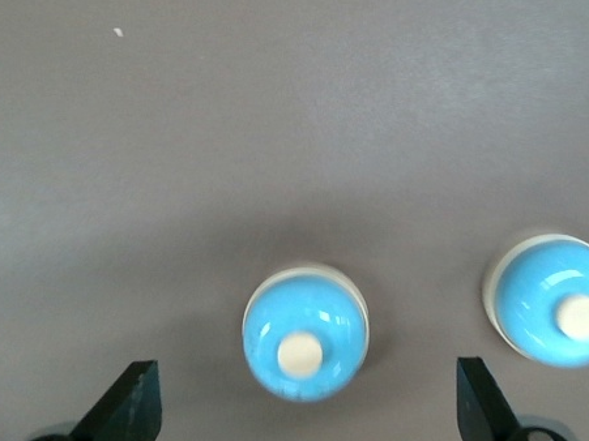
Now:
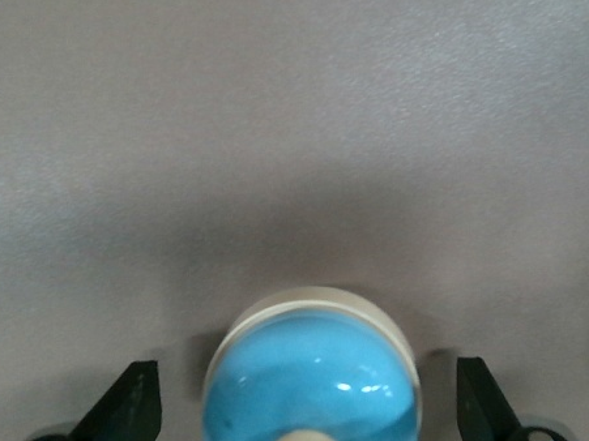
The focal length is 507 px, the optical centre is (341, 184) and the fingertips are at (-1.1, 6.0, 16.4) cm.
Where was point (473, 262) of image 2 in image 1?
[403, 251]
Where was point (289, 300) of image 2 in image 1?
[294, 269]
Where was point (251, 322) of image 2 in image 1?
[271, 283]
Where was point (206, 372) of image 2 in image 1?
[243, 314]
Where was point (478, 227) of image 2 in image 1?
[406, 230]
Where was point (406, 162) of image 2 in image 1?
[364, 191]
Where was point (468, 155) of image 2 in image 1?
[400, 188]
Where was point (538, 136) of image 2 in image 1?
[441, 177]
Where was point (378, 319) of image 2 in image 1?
[345, 281]
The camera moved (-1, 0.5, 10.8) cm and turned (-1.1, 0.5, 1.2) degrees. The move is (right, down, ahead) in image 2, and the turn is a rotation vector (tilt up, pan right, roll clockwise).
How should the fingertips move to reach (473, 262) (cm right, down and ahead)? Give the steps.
In image 1: (403, 251)
Lens distortion: small
With the camera's turn undone = (403, 251) rotated by (1.1, -0.5, -1.2) degrees = (400, 240)
Disparity in x = 400 − 473 = -73 px
Pixels from centre = 400 − 341 = 59 px
Depth = (focal length × move right − pixels from centre × move ahead) / disparity = (507 × (-1) − 59 × 10.8) / (-73) = (-507 − 637.2) / (-73) = -1144.2 / (-73) = 15.7 cm
Right of the camera = (x − centre x) × depth / focal length = (473 − 341) × 15.7 / 507 = 4.1 cm
Down from the camera = (y − centre y) × depth / focal length = (262 − 184) × 15.7 / 507 = 2.4 cm
From the fingertips = (right, down, depth) − fingertips = (4.1, 2.4, 15.7) − (-1.1, 6.0, 16.4) = (5.2, -3.6, -0.7) cm
Between the fingers? no
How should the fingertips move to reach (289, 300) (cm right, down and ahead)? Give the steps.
In image 1: (294, 269)
Lens distortion: small
With the camera's turn undone = (294, 269) rotated by (1.1, -0.5, -1.2) degrees = (291, 260)
Disparity in y = 260 − 300 = -40 px
Pixels from centre = 260 − 184 = 76 px
Depth = (focal length × move down − pixels from centre × move ahead) / disparity = (507 × 0.5 − 76 × 10.8) / (-40) = (253.5 − 820.8) / (-40) = -567.3 / (-40) = 14.2 cm
Right of the camera = (x − centre x) × depth / focal length = (289 − 341) × 14.2 / 507 = -1.5 cm
Down from the camera = (y − centre y) × depth / focal length = (300 − 184) × 14.2 / 507 = 3.2 cm
From the fingertips = (right, down, depth) − fingertips = (-1.5, 3.2, 14.2) − (-1.1, 6.0, 16.4) = (-0.4, -2.8, -2.2) cm
Between the fingers? no
